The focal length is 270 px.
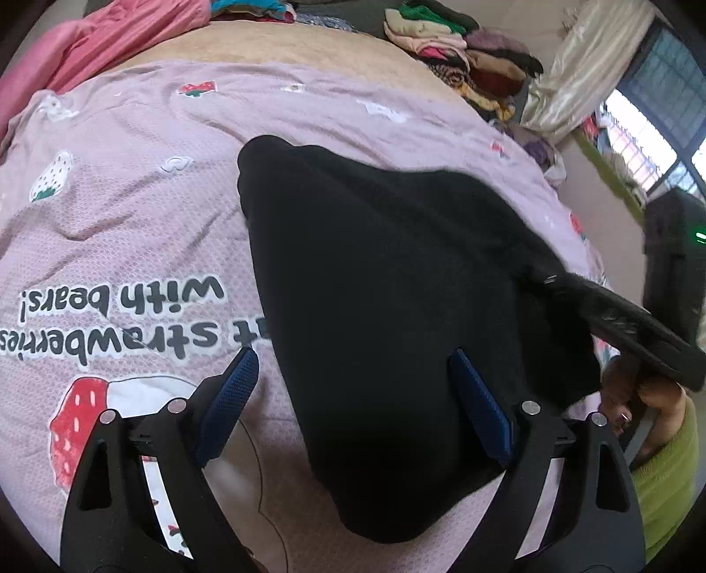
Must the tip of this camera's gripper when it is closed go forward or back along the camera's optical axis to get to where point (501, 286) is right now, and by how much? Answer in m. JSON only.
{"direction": "forward", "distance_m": 0.027}

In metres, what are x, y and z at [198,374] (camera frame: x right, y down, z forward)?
(-0.085, 0.052, 0.126)

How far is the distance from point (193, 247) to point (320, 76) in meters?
0.408

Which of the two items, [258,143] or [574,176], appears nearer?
[258,143]

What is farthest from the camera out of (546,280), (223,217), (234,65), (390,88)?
(390,88)

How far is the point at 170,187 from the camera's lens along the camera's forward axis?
0.570 ft

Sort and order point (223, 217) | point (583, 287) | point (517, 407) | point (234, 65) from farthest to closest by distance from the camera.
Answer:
1. point (234, 65)
2. point (223, 217)
3. point (583, 287)
4. point (517, 407)

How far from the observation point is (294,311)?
132 millimetres

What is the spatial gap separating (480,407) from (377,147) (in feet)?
0.967

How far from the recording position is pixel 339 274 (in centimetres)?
13.3

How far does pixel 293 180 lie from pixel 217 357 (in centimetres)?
11.5

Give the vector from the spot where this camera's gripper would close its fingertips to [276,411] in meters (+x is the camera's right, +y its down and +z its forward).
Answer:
(-0.041, 0.037, 0.002)

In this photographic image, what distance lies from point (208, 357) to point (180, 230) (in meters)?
0.092

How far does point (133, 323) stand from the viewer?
4.79 inches

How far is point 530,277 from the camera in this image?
0.484 feet

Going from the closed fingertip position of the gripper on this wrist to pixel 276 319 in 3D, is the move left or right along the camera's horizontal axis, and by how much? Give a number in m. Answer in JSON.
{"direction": "left", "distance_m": 0.039}

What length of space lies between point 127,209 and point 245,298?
125 mm

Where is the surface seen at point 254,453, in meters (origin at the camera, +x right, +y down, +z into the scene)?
(-0.052, 0.091, 0.116)

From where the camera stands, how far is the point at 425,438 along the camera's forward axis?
9.7 centimetres

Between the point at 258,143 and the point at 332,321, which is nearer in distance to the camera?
the point at 332,321

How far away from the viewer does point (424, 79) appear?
28.74 inches

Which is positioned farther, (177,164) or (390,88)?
(390,88)

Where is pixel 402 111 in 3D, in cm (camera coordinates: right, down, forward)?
(8.7, -29.3, 40.0)

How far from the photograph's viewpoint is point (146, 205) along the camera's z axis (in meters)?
0.158

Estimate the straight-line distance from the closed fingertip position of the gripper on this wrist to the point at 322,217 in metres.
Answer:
0.075

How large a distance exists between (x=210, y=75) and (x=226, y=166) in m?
0.279

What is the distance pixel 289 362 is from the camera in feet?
0.423
